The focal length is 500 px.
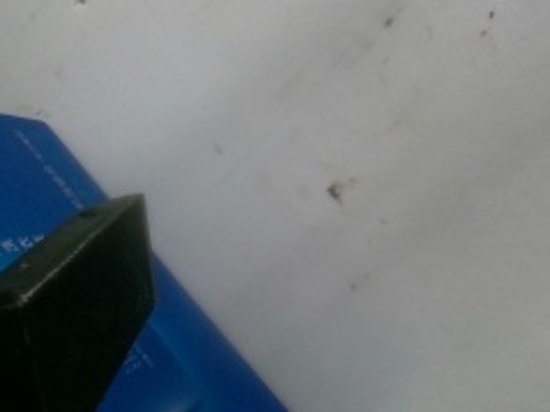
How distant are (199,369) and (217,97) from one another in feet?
0.388

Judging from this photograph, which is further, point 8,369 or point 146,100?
point 146,100

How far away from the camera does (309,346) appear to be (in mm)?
227

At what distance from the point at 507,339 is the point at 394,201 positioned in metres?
0.075

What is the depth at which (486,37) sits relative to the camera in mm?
197

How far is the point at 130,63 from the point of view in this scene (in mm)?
243

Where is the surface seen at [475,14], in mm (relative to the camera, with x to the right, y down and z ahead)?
(82, -78, 198)

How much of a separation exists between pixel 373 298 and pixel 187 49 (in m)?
0.141

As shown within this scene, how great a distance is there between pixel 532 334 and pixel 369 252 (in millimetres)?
76

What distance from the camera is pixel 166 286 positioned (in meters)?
0.232

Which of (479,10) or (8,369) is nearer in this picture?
(8,369)

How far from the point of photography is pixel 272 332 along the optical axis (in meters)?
0.231

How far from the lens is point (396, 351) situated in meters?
0.216

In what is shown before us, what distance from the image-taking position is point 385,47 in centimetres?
20.9

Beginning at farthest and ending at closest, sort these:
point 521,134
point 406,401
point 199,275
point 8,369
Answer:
1. point 199,275
2. point 406,401
3. point 521,134
4. point 8,369

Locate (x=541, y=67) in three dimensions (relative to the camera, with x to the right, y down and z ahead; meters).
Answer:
(0.108, -0.056, 0.192)

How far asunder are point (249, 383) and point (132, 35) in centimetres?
17.0

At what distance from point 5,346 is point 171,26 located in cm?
19.7

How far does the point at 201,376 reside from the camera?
0.200 m

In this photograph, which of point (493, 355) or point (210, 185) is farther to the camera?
point (210, 185)

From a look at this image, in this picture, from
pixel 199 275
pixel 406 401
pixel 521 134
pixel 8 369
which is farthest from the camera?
pixel 199 275

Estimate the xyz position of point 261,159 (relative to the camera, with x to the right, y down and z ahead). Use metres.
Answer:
(-0.006, -0.021, 0.228)

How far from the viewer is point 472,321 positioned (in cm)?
20.6
